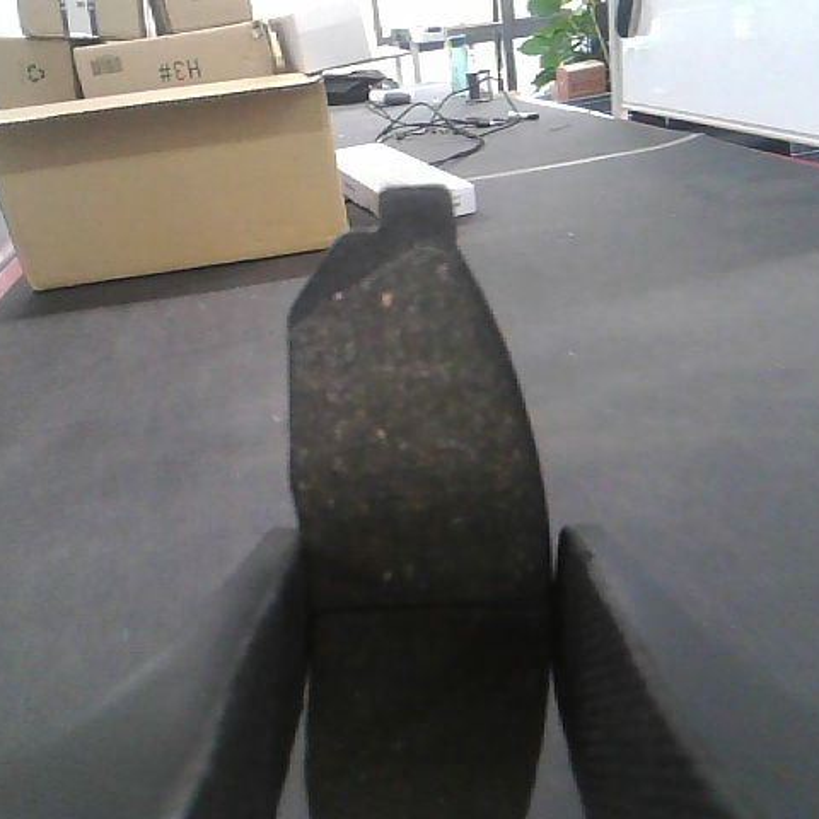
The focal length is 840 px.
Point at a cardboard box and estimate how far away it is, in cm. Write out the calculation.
Position in the image: (140, 183)
Opposite edges: (1, 202), (333, 154)
Size in the image = sqrt((333 - 1)**2 + (202 - 154)**2) = 335 px
Actual size ~ 43.5 cm
Distance = focal length * actual size / size in the image = 840 * 43.5 / 335 = 109.1 cm
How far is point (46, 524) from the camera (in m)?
0.610
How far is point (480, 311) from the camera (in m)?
0.119
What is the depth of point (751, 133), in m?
1.589
